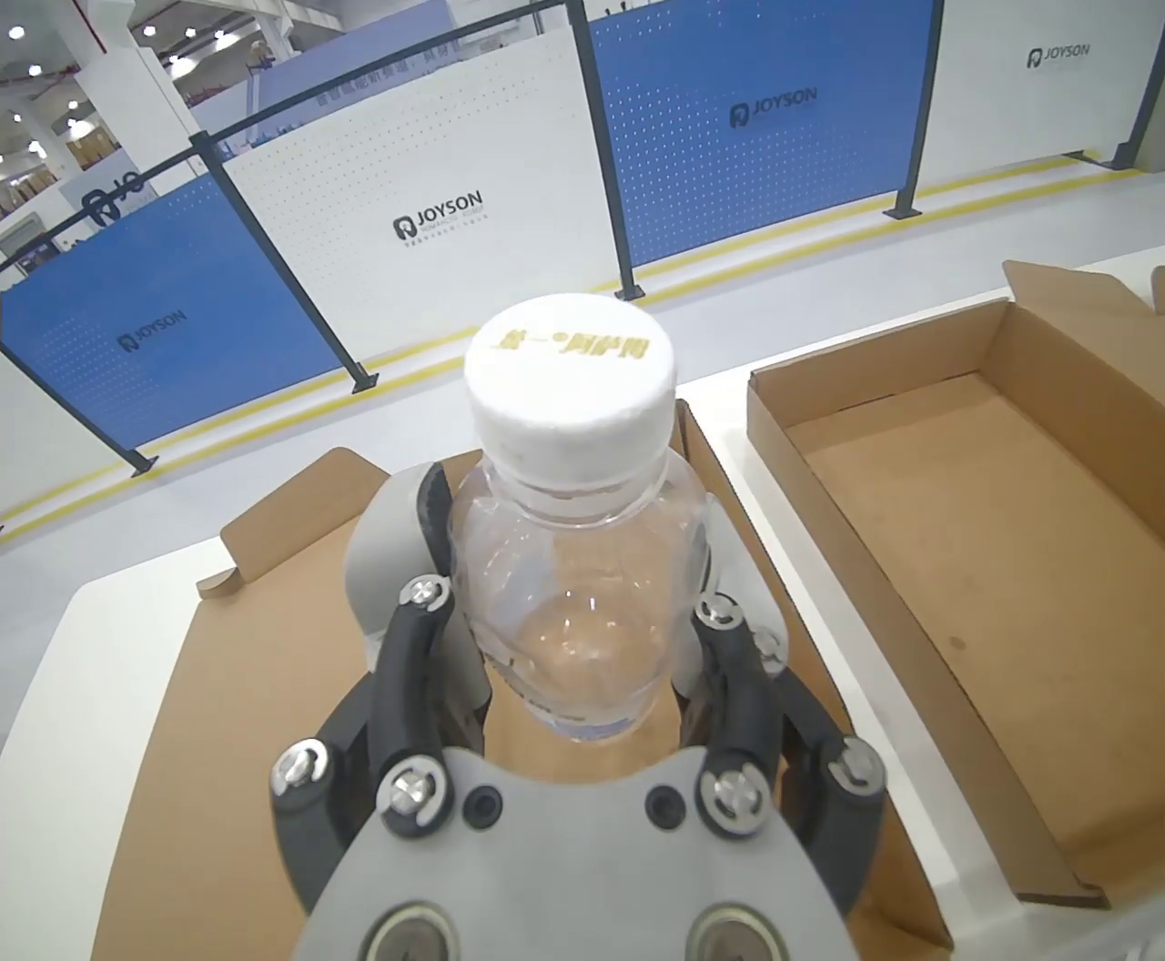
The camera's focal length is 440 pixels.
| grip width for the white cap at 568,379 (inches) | 1.4 |
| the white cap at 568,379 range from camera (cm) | 7.6 |
